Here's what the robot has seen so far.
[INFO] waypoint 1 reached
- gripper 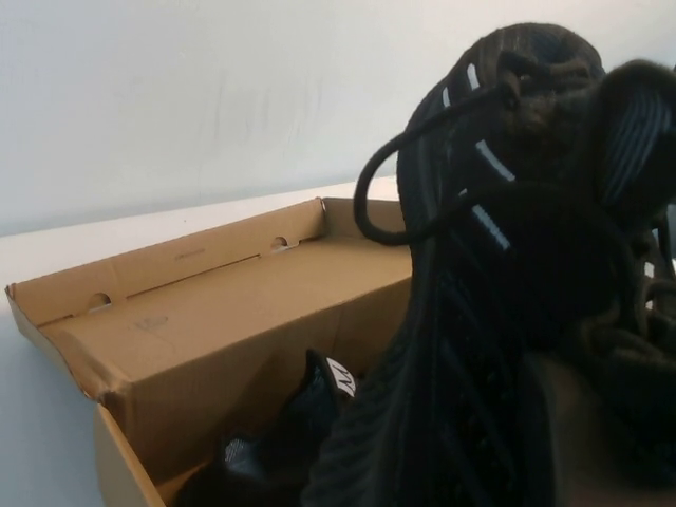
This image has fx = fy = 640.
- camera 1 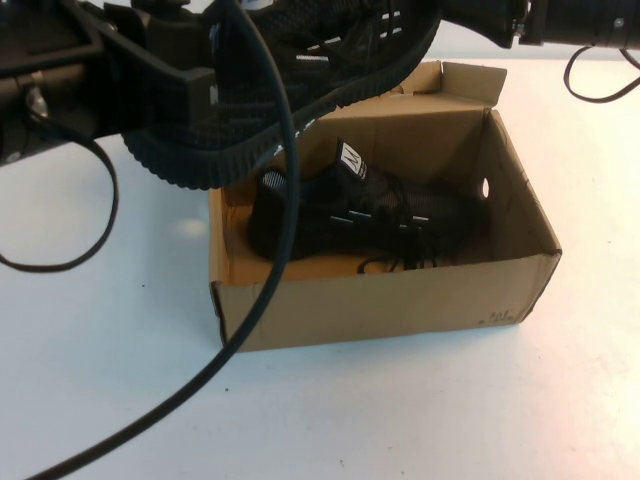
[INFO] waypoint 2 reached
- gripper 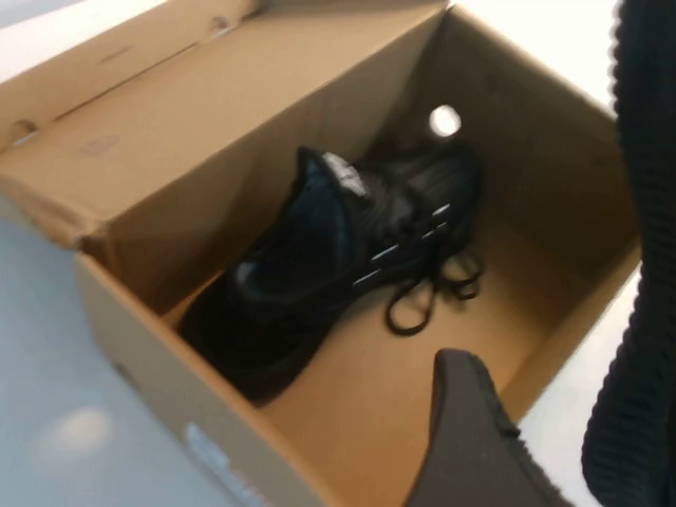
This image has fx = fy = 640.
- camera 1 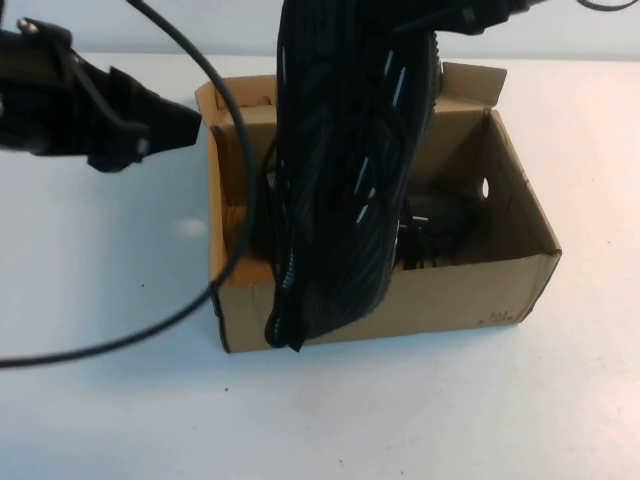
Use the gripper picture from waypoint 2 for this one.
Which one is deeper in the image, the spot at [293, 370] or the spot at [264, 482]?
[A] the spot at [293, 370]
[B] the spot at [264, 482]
A
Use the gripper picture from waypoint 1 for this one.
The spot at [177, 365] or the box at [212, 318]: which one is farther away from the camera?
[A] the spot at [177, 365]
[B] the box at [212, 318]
B
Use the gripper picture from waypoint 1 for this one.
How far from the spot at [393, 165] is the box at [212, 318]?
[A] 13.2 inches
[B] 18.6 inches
B
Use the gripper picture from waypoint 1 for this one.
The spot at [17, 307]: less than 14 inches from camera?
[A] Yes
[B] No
B
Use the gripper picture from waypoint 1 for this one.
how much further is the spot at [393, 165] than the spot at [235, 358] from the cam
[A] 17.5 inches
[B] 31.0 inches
A
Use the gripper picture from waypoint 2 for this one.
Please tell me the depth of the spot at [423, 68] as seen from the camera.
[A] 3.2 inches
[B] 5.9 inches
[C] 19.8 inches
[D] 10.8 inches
C
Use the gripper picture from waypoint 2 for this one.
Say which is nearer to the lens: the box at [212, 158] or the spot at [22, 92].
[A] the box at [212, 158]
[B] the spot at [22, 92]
A
